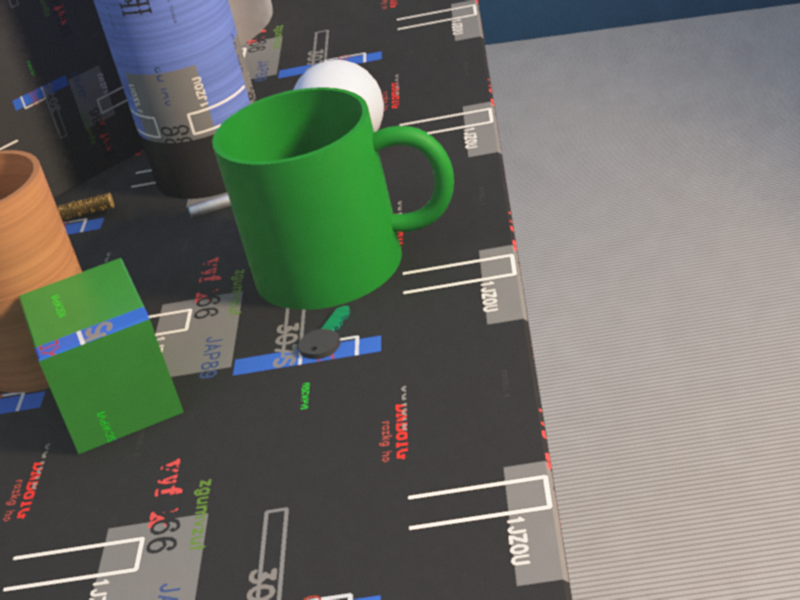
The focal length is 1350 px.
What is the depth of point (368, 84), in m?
0.82
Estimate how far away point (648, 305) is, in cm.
220.3
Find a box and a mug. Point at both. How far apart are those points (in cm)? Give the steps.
Box: at (100, 355), depth ≈ 62.2 cm
Mug: at (320, 197), depth ≈ 67.1 cm
Gap in the image plane ≈ 12.5 cm
Depth gap = 67.1 - 62.2 = 4.9 cm
Total distance = √(gap in the image plane² + depth gap²) = √(12.5² + 4.9²) = 13.4 cm
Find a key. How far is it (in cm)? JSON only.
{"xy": [324, 337], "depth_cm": 67.8}
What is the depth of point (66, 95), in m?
0.86
